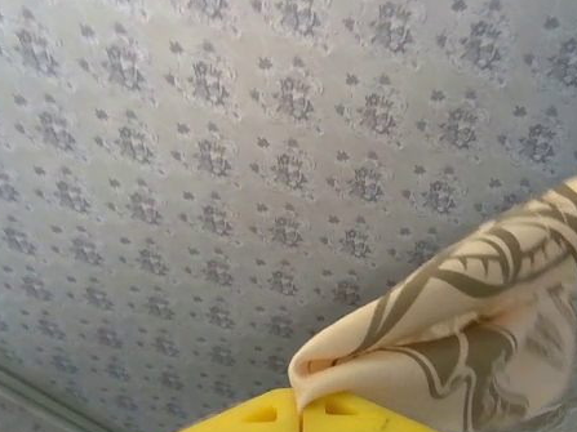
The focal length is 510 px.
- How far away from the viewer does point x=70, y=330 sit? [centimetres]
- 75.5cm
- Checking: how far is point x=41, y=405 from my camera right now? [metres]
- 0.835m
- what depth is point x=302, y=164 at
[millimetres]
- 558mm
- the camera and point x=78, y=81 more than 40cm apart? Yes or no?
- yes
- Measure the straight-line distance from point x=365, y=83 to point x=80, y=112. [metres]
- 0.301m
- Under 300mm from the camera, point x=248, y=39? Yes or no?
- no
